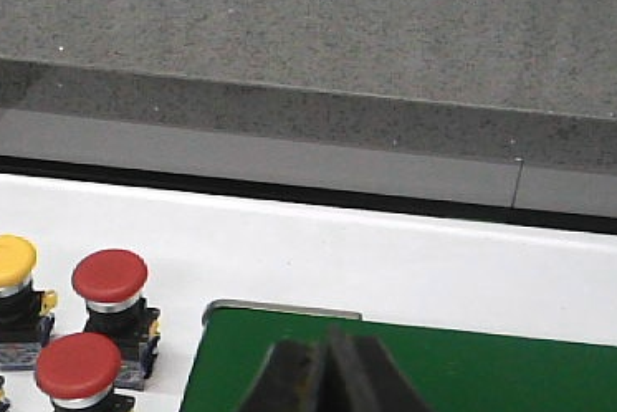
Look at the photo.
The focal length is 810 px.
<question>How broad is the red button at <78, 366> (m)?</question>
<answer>Somewhere near 0.036 metres.</answer>
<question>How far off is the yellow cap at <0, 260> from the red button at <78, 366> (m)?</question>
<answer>Looks like 0.090 metres.</answer>
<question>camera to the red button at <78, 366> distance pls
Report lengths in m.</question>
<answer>Roughly 0.368 metres from the viewpoint.</answer>
